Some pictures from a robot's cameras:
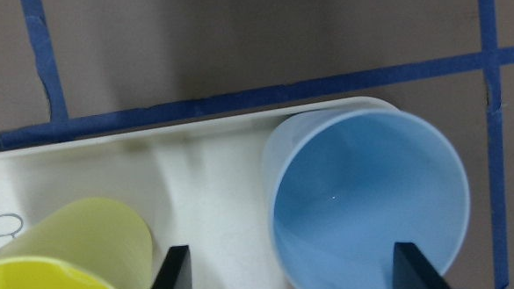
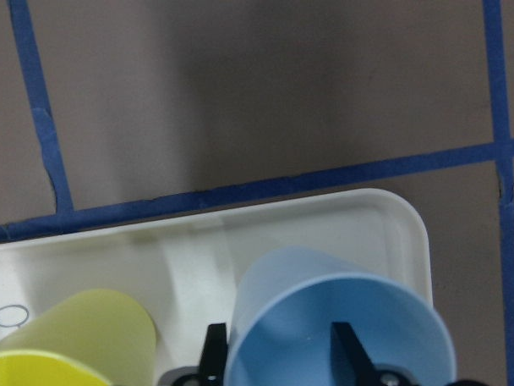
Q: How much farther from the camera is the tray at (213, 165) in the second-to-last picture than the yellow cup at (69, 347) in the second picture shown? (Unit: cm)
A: 8.5 centimeters.
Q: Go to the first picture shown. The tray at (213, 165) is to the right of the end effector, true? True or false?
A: False.
